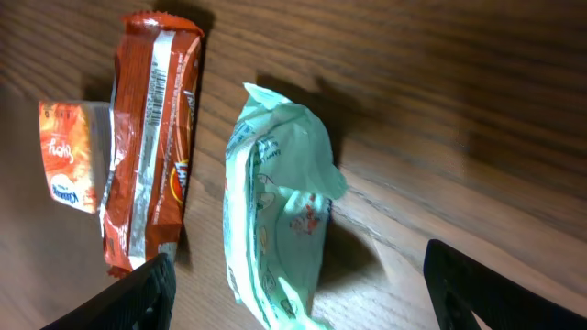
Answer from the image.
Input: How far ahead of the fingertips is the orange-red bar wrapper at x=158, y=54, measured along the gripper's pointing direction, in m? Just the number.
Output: 0.101
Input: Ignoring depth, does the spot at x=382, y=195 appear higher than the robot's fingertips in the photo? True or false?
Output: True
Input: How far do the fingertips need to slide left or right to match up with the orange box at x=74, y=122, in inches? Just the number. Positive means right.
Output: -5.4
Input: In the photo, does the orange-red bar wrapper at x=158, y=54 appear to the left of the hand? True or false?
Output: True
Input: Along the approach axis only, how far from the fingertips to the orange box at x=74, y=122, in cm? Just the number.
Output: 10.9
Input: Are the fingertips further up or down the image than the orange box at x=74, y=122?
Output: Down
